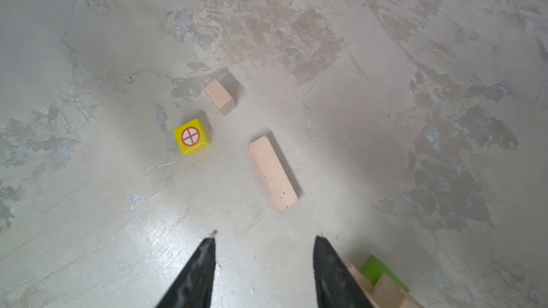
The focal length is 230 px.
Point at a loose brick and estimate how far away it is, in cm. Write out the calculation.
Position in the image: (272, 173)
Edge pixels: (256, 140), (289, 206)
Size in pixels = sqrt((289 - 256)**2 + (206 - 140)**2) = 74 px
Physical size ~ 7.5 cm
Distance = focal length * physical size / size in pixels = 230 * 7.5 / 74 = 23.3 cm
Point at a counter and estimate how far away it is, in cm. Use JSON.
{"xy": [81, 241], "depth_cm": 26.0}
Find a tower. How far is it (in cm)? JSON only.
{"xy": [392, 297], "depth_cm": 15.4}
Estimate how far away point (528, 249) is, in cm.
23.7
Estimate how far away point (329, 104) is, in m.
0.28
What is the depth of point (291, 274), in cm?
24.3
